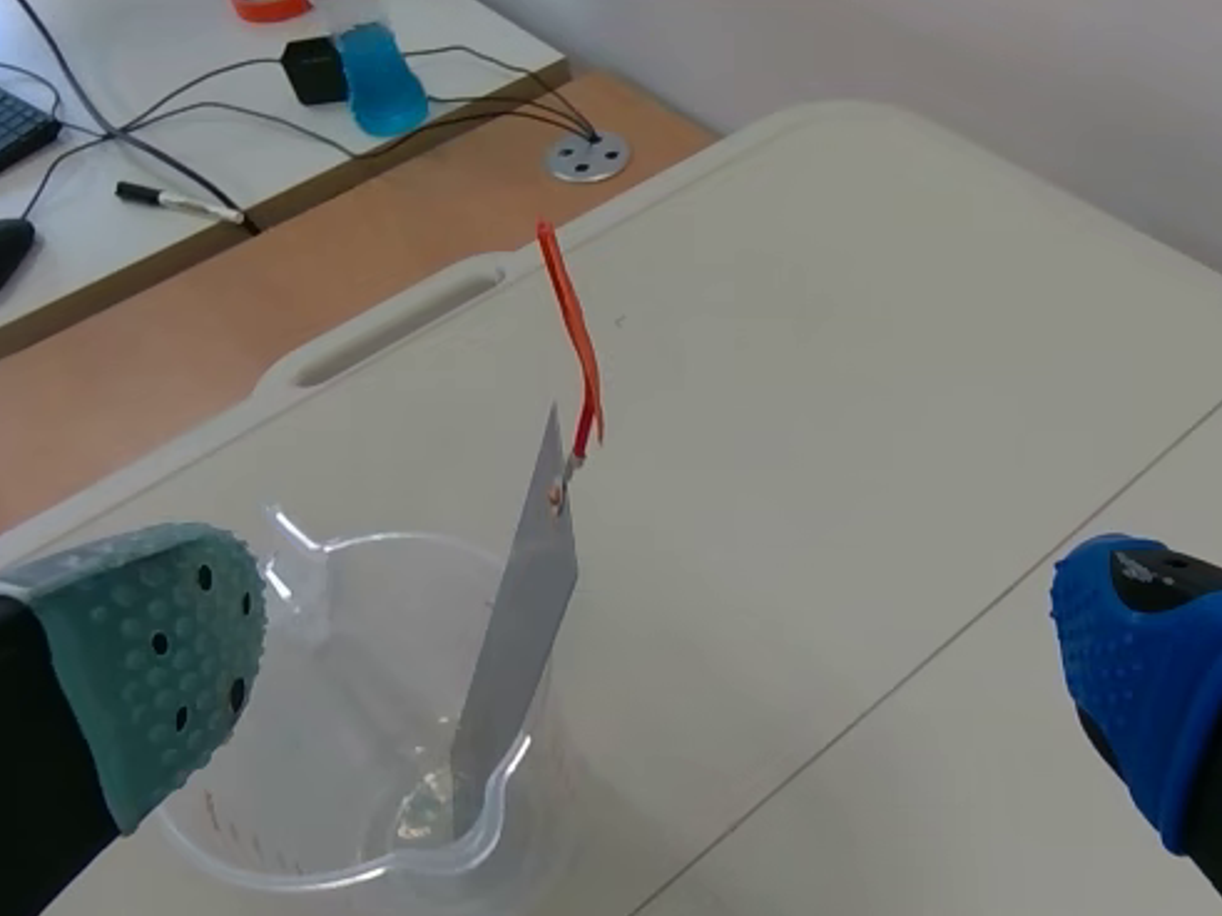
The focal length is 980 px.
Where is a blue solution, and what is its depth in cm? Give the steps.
Position in the image: (389, 100)
Edges: (349, 91), (409, 67)
Span in pixels = √((409 - 349)² + (91 - 67)²) = 65 px
Real span ≈ 5.9 cm
Distance = focal length · real span / span in pixels = 980 · 5.9 / 65 = 89.0 cm
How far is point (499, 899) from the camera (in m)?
0.28
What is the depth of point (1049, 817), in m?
0.29
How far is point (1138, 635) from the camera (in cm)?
9.5
